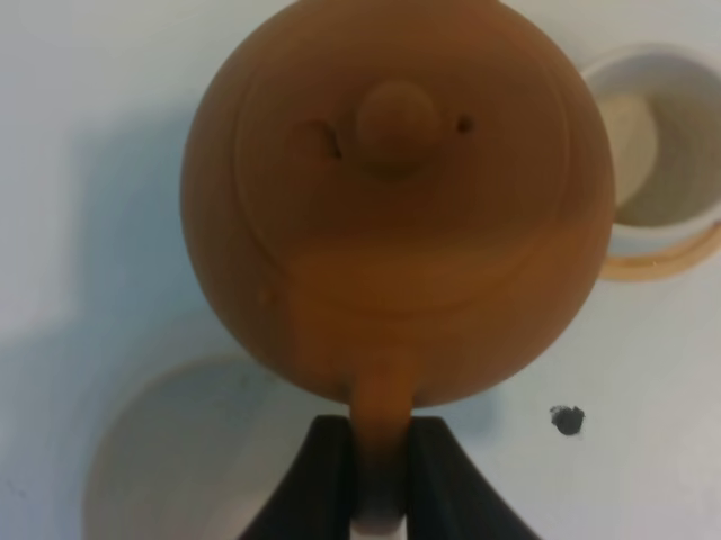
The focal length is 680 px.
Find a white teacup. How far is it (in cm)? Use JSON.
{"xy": [657, 92], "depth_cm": 20.7}
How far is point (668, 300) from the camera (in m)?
0.219
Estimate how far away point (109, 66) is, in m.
0.266
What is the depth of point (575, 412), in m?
0.222
